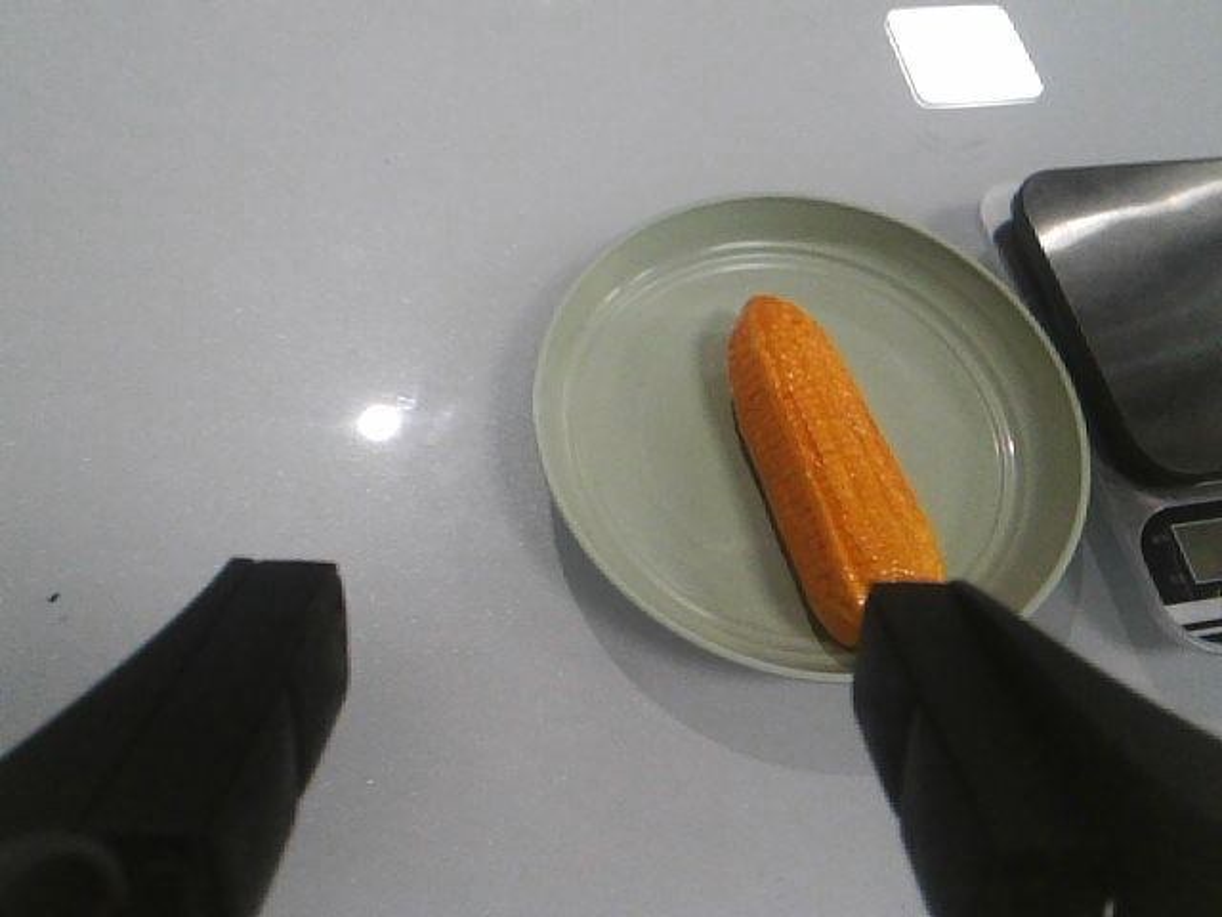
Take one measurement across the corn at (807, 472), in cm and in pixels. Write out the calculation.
True span ≈ 4.5 cm
Opposite edges: (761, 491), (887, 440)
Span in the image = √((887 − 761)² + (491 − 440)²) = 136 px
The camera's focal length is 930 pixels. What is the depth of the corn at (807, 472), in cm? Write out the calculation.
Distance = focal length × true span / span in the image = 930 × 4.5 / 136 = 30.8 cm
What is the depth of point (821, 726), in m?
0.309
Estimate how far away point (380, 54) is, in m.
0.449
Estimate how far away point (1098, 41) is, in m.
0.491
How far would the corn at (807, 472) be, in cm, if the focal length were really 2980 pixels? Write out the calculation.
Distance = focal length × true span / span in the image = 2980 × 4.5 / 136 = 98.6 cm
